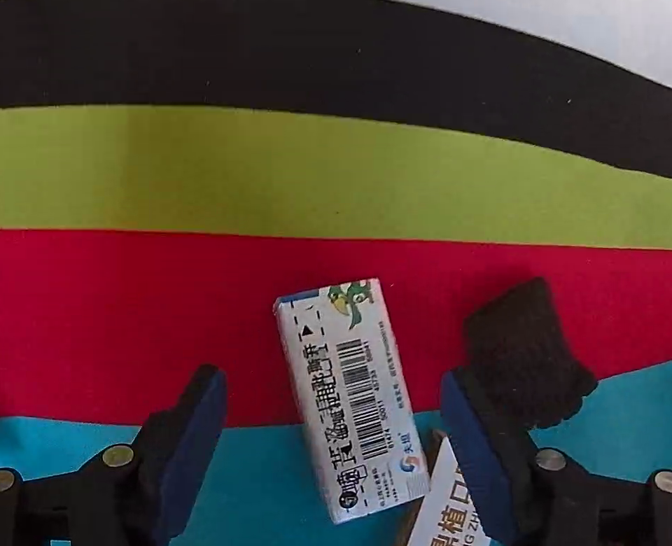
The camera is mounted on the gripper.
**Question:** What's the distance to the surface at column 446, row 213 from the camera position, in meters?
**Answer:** about 0.155 meters

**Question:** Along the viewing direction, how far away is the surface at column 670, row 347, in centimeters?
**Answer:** about 18.8 centimeters

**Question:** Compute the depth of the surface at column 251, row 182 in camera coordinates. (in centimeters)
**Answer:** about 13.5 centimeters

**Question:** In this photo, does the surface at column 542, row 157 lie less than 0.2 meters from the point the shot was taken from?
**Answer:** yes

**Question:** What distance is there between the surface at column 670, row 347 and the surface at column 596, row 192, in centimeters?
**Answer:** about 11.2 centimeters

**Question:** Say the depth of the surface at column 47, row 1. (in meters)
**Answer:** about 0.096 meters

